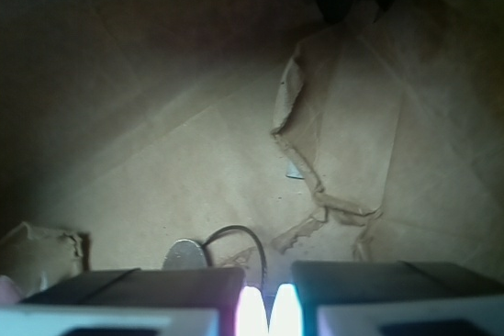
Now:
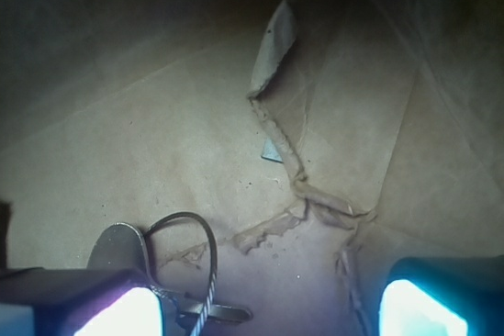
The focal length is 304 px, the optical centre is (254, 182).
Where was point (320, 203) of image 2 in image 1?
[337, 208]
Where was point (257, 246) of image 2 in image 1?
[291, 246]
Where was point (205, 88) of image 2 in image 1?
[235, 126]
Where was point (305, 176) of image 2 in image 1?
[322, 188]
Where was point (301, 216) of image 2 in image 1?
[323, 219]
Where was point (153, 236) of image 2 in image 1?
[208, 247]
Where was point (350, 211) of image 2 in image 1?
[360, 212]
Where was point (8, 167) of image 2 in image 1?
[84, 205]
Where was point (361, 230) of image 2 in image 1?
[371, 226]
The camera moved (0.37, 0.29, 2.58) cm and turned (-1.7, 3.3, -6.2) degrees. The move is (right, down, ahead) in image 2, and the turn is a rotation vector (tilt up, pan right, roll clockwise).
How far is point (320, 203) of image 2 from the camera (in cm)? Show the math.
In image 1: (337, 208)
Lens distortion: small
Without the rotation = (337, 208) rotated by (1.7, -3.3, 6.2) degrees = (316, 206)
Shift in x = 316 − 320 = -4 px, too small to triangulate
Estimated depth ≈ 9.1 cm
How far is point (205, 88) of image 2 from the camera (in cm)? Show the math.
In image 1: (235, 126)
Lens distortion: small
Without the rotation = (235, 126) rotated by (1.7, -3.3, 6.2) degrees = (224, 114)
Shift in y = 114 − 88 = 26 px
Pixels from centre = 114 − 182 = -68 px
Depth = (focal length × move down − pixels from centre × move ahead) ÷ shift = (304 × 0.29 − (-68) × 2.58) ÷ 26 = (88.16 − (-175.44)) ÷ 26 = 263.6 ÷ 26 = 10.1 cm
